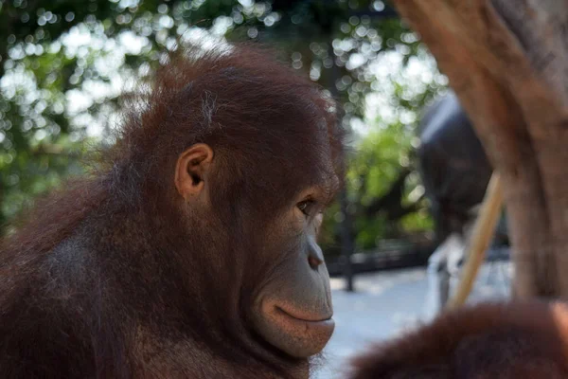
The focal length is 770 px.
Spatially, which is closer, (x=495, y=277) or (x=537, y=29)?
(x=537, y=29)

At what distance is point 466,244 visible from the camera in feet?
21.0

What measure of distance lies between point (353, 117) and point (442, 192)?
3.61m

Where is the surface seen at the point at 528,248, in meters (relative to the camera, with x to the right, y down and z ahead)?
(1.06, 0.26, 3.33)

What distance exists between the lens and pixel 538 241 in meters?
3.28

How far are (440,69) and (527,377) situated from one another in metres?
1.46

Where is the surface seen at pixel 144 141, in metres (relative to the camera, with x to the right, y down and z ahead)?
(-0.32, -0.11, 1.75)

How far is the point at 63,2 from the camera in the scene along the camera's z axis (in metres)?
4.84

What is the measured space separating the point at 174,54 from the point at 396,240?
1167cm

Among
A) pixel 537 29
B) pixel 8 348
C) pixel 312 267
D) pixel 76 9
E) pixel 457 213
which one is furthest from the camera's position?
pixel 457 213

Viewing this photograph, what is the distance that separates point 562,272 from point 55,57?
197 inches

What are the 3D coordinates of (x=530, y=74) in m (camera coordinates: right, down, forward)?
(0.91, -0.42, 2.82)

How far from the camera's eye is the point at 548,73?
9.32ft

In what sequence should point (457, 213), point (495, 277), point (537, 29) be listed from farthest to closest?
point (495, 277), point (457, 213), point (537, 29)

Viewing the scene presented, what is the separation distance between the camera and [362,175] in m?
13.1

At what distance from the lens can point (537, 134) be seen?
3072mm

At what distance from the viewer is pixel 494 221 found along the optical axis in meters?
3.87

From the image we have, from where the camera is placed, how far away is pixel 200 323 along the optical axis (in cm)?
161

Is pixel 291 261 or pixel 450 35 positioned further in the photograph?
pixel 450 35

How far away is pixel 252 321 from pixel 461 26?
5.17 feet

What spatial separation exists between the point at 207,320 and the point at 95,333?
0.26 metres

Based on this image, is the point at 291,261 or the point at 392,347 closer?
the point at 291,261

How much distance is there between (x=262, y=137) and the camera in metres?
1.70
